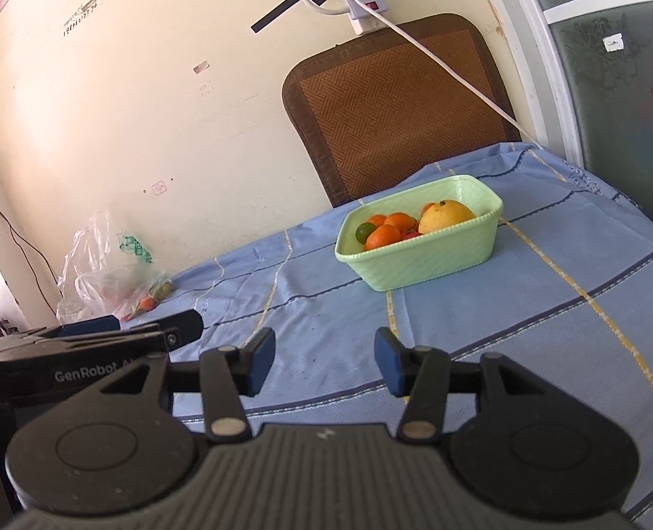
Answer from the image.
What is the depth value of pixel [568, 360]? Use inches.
Approximately 6.1 in.
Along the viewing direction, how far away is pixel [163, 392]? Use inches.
About 2.7 in from the camera.
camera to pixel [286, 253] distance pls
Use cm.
Estimated at 57.8 cm.
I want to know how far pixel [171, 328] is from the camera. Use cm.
Approximately 14.9 cm.
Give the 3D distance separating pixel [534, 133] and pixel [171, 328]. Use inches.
They're about 25.8 in apart.
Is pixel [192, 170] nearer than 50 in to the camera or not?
Yes
